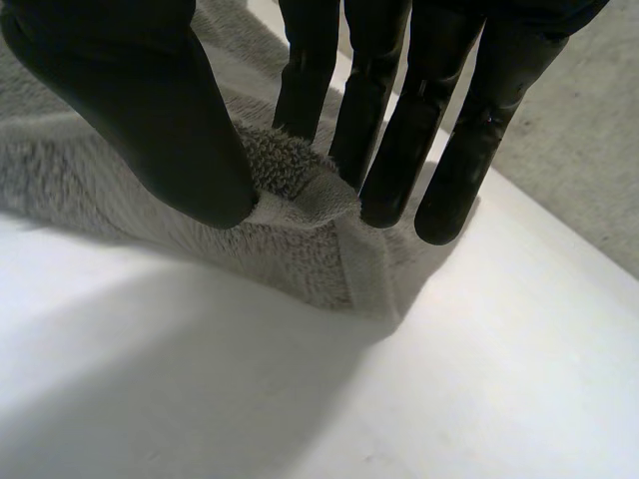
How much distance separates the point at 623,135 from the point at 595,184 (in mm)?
69

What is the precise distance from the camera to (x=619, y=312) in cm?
43.7

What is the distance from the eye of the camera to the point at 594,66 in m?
0.51

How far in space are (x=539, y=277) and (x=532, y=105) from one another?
28.6 centimetres

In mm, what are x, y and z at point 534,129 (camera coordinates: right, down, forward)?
(317, -155, 567)

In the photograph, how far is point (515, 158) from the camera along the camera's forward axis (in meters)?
0.59

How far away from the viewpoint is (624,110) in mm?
505

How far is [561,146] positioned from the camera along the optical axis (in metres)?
0.55

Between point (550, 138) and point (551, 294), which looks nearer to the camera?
point (551, 294)

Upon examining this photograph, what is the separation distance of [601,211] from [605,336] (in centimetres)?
23.8

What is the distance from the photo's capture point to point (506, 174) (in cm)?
60.1

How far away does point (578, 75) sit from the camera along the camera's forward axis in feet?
1.71

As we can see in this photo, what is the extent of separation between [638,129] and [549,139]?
0.10 meters

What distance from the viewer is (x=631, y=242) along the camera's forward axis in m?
0.54

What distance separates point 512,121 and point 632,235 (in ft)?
0.74

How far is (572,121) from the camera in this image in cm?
53.9

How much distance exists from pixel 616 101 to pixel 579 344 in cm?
34.8

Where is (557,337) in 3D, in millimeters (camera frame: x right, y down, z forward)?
(218, 92, 352)

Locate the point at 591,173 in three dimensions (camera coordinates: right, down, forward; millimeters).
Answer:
(383, -88, 541)
